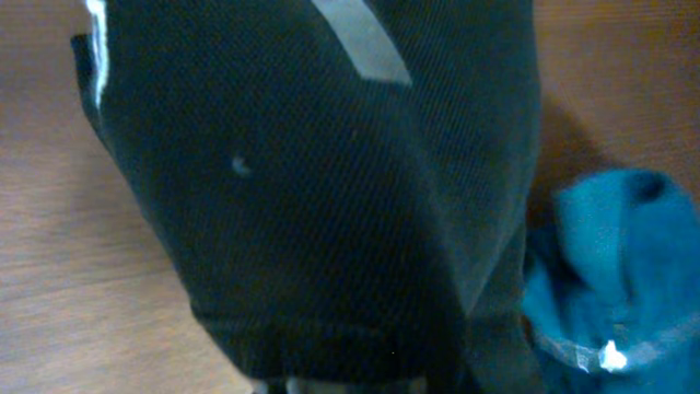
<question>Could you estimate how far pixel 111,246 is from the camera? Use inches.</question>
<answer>6.1 inches.</answer>
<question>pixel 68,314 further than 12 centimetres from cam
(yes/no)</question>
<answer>Yes.</answer>
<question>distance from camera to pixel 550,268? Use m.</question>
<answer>0.183 metres.</answer>
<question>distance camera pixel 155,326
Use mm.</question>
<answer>163 millimetres.</answer>
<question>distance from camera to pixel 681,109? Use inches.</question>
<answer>10.0 inches.</answer>
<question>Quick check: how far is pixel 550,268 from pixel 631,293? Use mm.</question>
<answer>44 millimetres.</answer>
